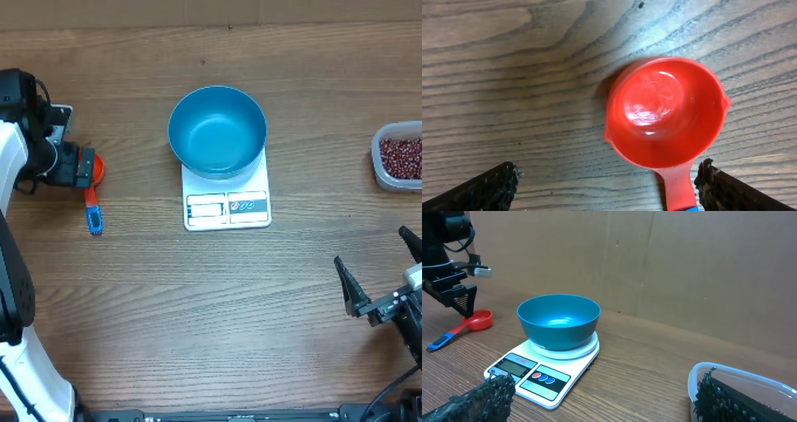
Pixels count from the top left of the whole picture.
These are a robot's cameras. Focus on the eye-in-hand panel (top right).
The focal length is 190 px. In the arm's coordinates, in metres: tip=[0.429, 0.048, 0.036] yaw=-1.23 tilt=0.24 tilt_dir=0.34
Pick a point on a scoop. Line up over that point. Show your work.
Scoop: at (665, 111)
Where the gripper would land: (608, 139)
Gap right in the picture ≈ 0.037 m
Gap up in the picture ≈ 0.023 m
Picture right, in the arm's axes = (cos(yaw), sin(yaw)) = (cos(-1.23), sin(-1.23)) = (0.334, -0.942)
Picture up, in the arm's axes = (-sin(yaw), cos(yaw)) = (0.942, 0.334)
Move = gap right · picture right + gap up · picture up = 0.037 · (0.334, -0.942) + 0.023 · (0.942, 0.334) = (0.034, -0.027) m
Goal = tip + move = (0.429, 0.048) + (0.034, -0.027) = (0.463, 0.021) m
Length of the move = √(0.034² + (-0.027)²) = 0.043 m
Already lined up (within 0.02 m)? 0.043 ≥ 0.02, so no
